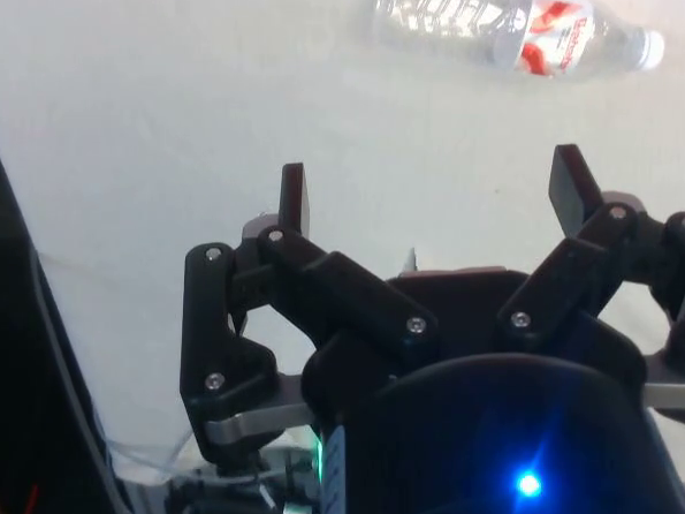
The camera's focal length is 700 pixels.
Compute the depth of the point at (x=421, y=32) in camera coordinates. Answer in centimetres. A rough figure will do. 58 cm.
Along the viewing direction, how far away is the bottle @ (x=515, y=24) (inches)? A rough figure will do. 20 in.
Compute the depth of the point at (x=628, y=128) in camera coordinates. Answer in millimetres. 637 mm.
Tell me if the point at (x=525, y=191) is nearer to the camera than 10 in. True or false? False.
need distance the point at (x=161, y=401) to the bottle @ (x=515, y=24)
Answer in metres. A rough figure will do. 0.58 m.
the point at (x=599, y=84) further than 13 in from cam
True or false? True.
